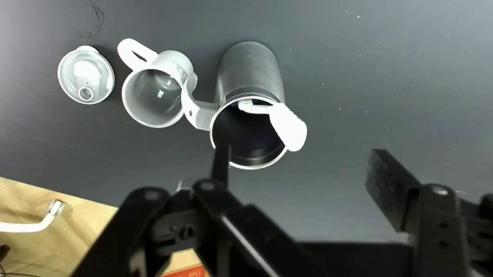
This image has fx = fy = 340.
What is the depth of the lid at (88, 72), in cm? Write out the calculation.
Actual size ≈ 8.8 cm
Opposite edges: (67, 94), (104, 58)
Size in pixels = √((104 - 67)² + (94 - 58)²) = 52 px
Depth = focal length × actual size / size in pixels = 340 × 8.8 / 52 = 57.5 cm
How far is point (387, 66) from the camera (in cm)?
55.0
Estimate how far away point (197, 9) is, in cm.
51.3
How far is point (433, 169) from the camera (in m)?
0.634
